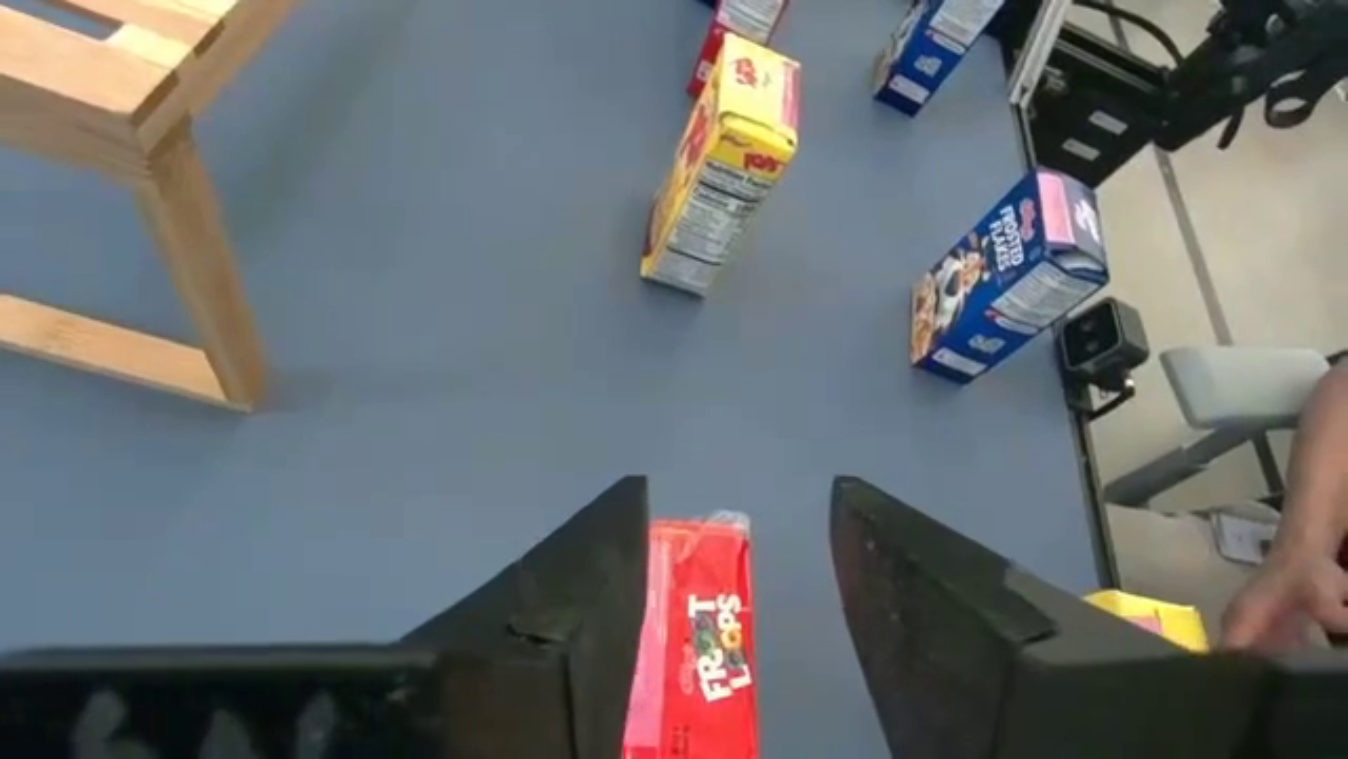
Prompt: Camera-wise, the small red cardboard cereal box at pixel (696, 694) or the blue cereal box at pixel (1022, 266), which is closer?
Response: Looks like the small red cardboard cereal box.

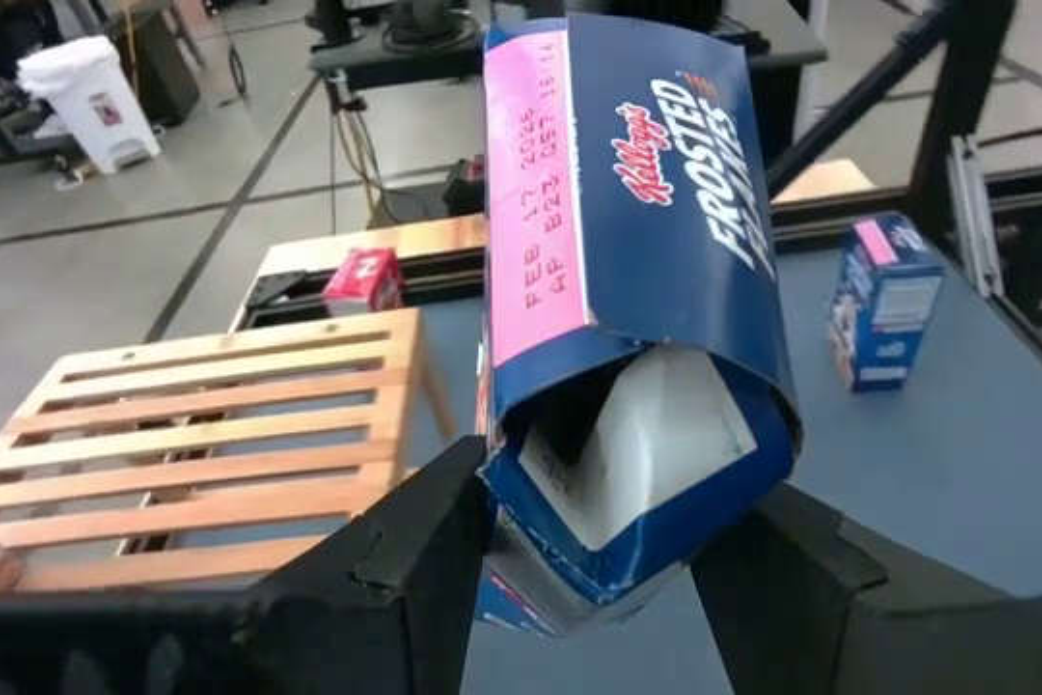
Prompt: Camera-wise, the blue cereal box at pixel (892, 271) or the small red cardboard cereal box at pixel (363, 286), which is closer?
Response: Looks like the blue cereal box.

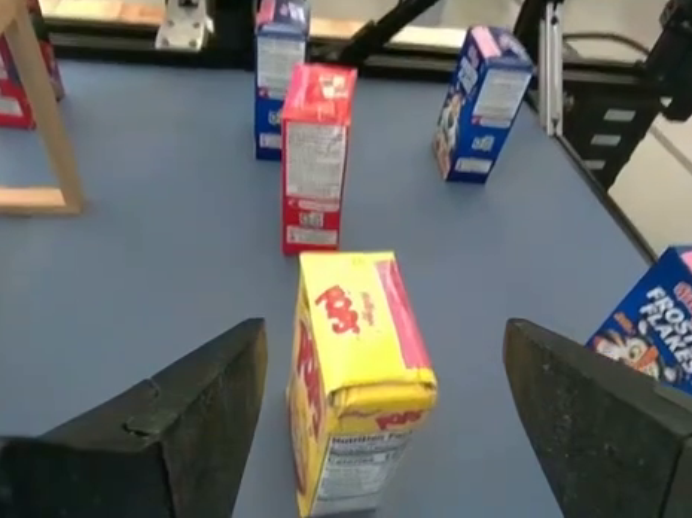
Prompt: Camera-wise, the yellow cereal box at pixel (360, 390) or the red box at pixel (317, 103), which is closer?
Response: Looks like the yellow cereal box.

